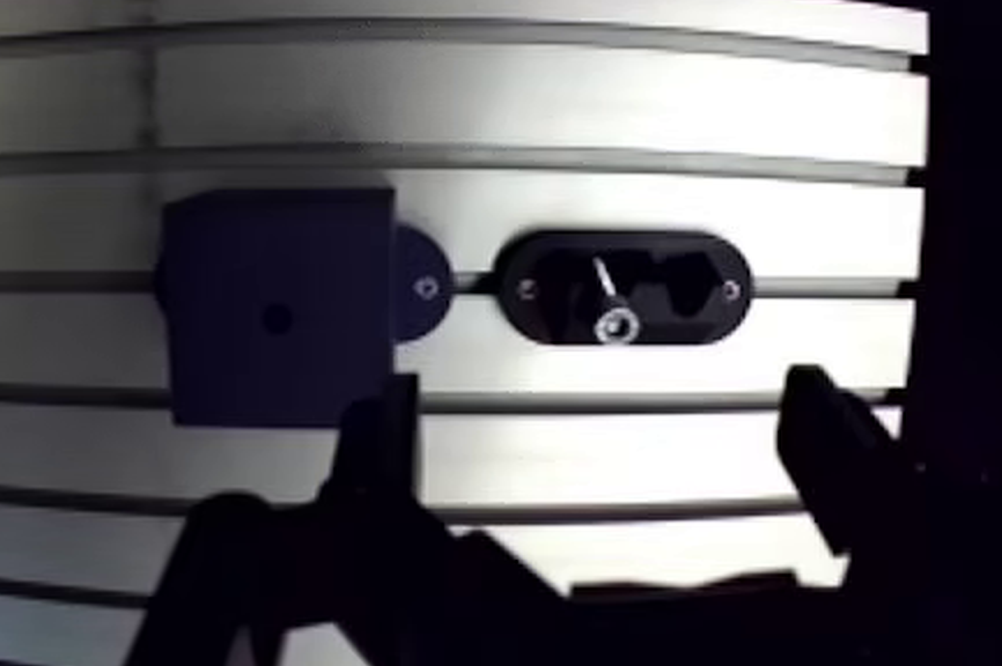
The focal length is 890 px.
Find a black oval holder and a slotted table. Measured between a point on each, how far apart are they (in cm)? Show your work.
Black oval holder: at (623, 290), depth ≈ 31.6 cm
Slotted table: at (630, 86), depth ≈ 33.9 cm
Gap in the image plane ≈ 8.1 cm
Depth gap = 33.9 − 31.6 = 2.3 cm
Distance = √(gap in the image plane² + depth gap²) = √(8.1² + 2.3²) = 8.4 cm
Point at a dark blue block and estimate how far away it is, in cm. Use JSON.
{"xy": [276, 308], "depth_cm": 28.2}
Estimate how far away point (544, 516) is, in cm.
37.8
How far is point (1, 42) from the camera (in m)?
0.333
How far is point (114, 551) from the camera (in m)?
0.372
